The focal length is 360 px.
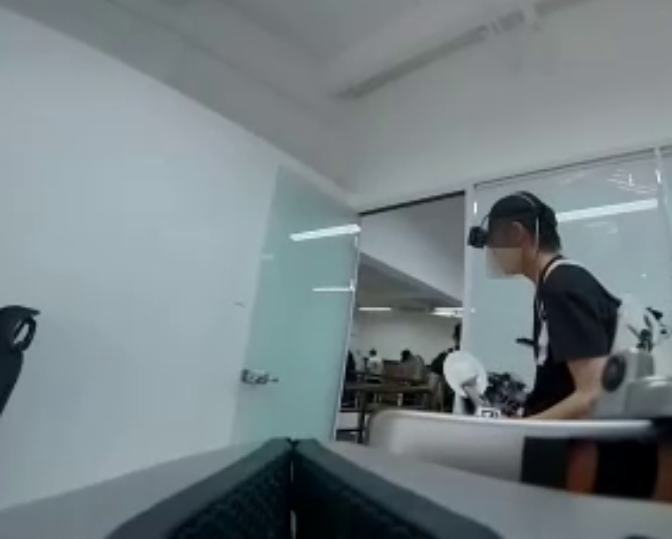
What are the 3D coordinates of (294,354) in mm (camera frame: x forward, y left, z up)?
(2264, 262, -549)

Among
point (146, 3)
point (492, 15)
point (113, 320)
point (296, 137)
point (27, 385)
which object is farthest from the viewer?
point (296, 137)

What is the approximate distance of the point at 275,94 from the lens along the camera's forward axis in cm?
251.5

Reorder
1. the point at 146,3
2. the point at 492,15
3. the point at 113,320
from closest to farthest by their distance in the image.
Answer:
the point at 113,320 < the point at 146,3 < the point at 492,15

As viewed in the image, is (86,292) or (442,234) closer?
(86,292)

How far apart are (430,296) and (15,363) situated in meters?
3.861

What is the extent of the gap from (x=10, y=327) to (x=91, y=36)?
1.648 m

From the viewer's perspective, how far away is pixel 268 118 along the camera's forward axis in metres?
2.450

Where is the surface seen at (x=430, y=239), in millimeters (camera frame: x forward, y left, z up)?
(3416, -901, 282)

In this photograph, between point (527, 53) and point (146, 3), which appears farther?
point (527, 53)

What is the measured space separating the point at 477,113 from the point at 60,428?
3.067m

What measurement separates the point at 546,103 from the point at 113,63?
2.576 metres

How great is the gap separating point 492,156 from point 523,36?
0.959 metres

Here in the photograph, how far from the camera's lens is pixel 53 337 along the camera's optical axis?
50.22 inches

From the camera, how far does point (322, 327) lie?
2.460m

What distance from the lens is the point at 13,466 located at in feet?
3.476

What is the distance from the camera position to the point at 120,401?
1472mm

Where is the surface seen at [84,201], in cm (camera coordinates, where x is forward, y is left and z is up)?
(142.4, 118.1, 32.9)

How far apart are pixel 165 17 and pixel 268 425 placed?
2701 millimetres

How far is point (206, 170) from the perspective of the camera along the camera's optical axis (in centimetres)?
193.4

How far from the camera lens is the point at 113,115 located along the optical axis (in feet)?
5.057

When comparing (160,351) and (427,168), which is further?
(427,168)

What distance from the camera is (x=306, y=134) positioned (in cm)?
272.2
